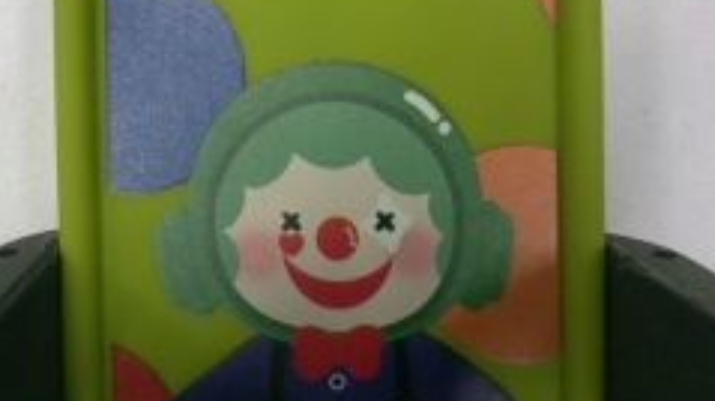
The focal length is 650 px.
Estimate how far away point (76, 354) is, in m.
0.082
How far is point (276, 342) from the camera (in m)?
0.082
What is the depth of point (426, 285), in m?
0.081
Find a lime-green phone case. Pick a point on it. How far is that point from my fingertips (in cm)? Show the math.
Where the fingertips would meet: pixel (331, 259), depth: about 11.2 cm
Lime-green phone case: pixel (330, 79), depth: about 8.1 cm
Forward = object depth - fingertip depth = 8.1 - 11.2 = -3.1 cm
Right of the fingertips: about -0.3 cm
Down from the fingertips: about -2.4 cm
Total distance = sqrt(forward^2 + right^2 + down^2) = sqrt((-3.1)^2 + (-0.3)^2 + (-2.4)^2) = 3.9 cm
